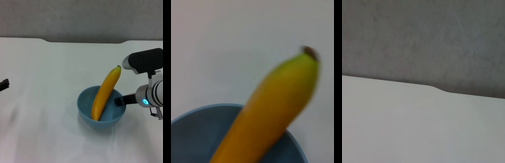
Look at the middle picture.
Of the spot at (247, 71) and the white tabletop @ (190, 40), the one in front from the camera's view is the spot at (247, 71).
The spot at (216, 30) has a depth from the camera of 15.0 inches.
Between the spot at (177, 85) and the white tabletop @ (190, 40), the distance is 3.8 inches.
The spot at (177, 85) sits 12.4 inches from the camera.
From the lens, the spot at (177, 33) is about 15.2 inches away.
